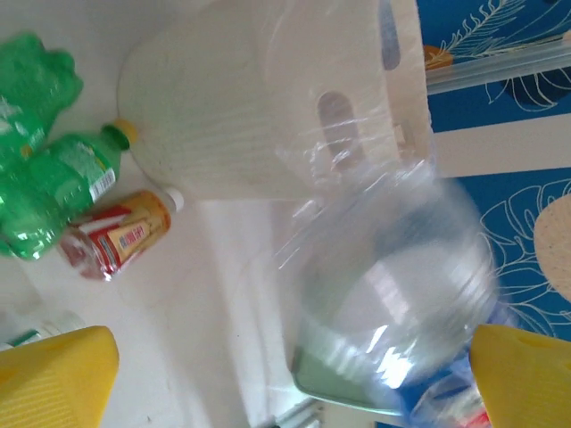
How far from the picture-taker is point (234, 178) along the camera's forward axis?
367 millimetres

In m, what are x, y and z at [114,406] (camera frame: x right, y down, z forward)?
(-0.182, 0.205, 0.369)

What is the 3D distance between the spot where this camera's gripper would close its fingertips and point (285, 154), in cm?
22.1

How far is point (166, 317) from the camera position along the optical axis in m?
0.437

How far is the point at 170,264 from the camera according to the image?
0.449 m

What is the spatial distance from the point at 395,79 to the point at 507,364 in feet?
1.473

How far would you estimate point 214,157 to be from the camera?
349 mm

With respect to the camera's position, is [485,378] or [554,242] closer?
[485,378]

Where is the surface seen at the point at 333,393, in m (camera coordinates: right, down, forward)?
(0.088, 0.337, 0.652)

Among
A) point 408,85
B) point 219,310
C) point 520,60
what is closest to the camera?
point 408,85

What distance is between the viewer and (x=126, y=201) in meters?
0.351

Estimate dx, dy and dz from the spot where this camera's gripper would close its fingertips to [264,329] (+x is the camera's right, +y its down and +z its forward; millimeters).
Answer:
(-40, 174, 536)

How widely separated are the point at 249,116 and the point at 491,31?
0.633 metres

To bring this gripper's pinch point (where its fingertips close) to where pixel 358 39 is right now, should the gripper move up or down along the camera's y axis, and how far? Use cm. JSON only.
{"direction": "up", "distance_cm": 15.1}

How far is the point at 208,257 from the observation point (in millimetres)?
510

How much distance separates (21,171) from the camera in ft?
0.888

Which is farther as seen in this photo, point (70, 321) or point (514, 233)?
point (514, 233)

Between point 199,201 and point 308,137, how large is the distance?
0.746 ft

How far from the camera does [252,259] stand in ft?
1.994

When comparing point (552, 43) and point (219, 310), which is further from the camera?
point (552, 43)

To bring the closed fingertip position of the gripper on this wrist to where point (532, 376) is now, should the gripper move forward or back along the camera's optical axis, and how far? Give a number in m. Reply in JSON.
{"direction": "back", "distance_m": 0.023}

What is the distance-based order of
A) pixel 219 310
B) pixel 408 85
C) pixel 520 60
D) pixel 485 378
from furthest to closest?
pixel 520 60
pixel 219 310
pixel 408 85
pixel 485 378

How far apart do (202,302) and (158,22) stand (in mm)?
379

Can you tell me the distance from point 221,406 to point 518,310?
0.584m

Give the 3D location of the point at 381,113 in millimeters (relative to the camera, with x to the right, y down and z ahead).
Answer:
(68, -71, 248)

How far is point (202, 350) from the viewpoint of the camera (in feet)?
1.603

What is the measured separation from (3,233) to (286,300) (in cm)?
52.1
